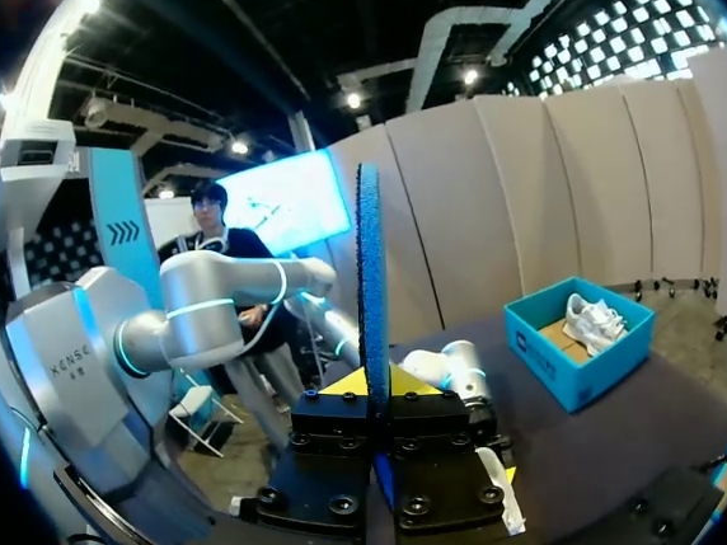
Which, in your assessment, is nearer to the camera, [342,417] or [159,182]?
[342,417]

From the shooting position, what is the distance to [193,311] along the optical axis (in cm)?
34.1

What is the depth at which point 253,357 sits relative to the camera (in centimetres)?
130.9

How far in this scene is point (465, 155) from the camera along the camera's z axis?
1.643 metres

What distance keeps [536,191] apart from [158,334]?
220.6 centimetres

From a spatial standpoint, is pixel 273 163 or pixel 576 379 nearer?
pixel 576 379

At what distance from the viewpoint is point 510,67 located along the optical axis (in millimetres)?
3737

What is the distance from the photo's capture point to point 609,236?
151.8 cm

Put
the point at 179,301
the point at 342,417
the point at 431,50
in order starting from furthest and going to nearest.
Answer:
the point at 431,50 > the point at 179,301 > the point at 342,417

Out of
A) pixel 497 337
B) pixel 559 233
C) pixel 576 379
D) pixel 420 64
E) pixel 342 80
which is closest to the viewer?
pixel 576 379

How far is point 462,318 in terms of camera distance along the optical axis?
2.014 meters

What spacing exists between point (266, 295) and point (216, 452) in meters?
1.921

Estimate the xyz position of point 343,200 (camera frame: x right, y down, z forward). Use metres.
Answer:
(-0.148, -0.530, 1.913)

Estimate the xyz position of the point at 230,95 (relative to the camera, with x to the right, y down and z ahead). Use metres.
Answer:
(-2.368, -3.021, 3.474)

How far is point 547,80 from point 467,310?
16.461ft

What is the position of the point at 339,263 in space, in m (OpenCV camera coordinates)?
(-0.185, -0.070, 2.105)

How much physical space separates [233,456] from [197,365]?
184.9cm

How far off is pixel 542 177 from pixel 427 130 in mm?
959

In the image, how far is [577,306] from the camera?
605mm

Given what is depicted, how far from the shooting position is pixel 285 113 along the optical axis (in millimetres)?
4101

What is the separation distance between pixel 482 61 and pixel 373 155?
15.555 feet

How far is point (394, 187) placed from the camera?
1.869 m

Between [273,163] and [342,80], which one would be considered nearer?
[273,163]
